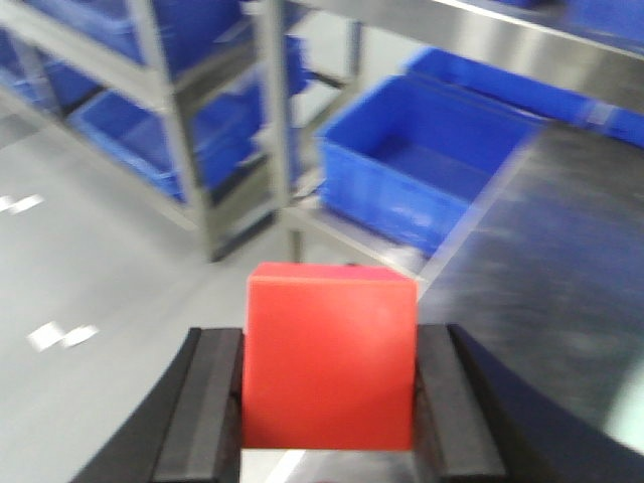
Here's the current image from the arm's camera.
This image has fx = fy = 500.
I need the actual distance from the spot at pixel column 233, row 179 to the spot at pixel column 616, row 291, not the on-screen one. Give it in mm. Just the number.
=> 1161
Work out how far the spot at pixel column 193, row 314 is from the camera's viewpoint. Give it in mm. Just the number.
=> 1277
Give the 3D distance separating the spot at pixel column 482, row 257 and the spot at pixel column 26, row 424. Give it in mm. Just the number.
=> 1075
